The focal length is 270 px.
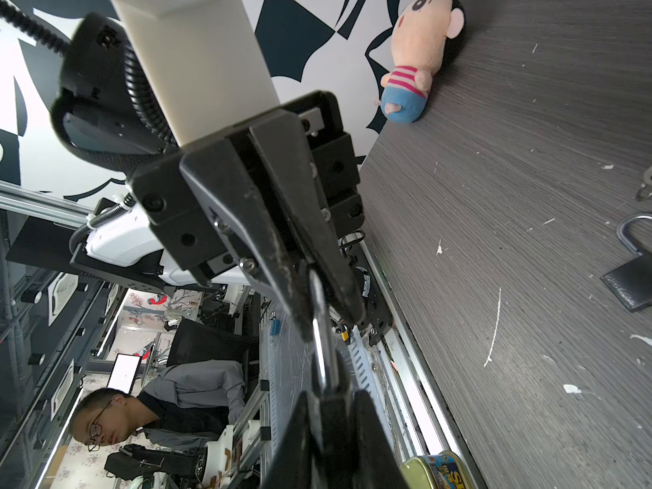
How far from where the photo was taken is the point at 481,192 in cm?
33.6

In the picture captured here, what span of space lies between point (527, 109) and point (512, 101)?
2.8 centimetres

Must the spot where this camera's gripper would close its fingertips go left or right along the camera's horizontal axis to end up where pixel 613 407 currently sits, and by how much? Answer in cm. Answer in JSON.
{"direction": "right", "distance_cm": 20.7}

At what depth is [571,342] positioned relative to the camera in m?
0.22

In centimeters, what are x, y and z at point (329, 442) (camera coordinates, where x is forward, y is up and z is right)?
(7.0, -4.8, 0.1)

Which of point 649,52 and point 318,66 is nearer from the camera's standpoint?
point 649,52

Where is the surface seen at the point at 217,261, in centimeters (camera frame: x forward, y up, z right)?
(14.6, -0.9, -5.7)

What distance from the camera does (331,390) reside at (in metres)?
0.07

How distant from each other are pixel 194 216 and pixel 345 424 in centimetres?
9.9

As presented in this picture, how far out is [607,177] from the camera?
230 millimetres

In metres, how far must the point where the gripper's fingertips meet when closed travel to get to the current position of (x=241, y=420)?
0.91

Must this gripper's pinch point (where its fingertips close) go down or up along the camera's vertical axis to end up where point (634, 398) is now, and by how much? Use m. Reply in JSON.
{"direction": "down", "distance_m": 0.049}

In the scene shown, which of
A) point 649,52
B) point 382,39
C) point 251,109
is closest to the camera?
point 251,109

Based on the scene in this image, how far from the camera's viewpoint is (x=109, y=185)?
0.62 metres

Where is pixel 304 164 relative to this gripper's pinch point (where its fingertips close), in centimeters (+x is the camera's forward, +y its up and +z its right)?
(0.4, 7.8, -0.9)

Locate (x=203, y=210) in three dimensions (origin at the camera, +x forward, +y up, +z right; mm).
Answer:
(124, 14, -54)

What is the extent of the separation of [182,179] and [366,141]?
62.5 cm

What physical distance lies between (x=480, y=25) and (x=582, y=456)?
502 mm

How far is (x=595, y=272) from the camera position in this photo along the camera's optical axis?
0.22m

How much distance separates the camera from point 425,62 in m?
0.42

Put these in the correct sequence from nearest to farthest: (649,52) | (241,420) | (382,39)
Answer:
(649,52) → (382,39) → (241,420)

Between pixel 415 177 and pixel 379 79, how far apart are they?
0.28 meters

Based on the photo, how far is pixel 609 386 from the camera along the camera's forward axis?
7.75 inches

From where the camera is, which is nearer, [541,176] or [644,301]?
[644,301]

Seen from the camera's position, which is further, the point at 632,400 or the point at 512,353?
the point at 512,353

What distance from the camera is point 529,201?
28.2 cm

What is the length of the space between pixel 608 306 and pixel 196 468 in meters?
1.02
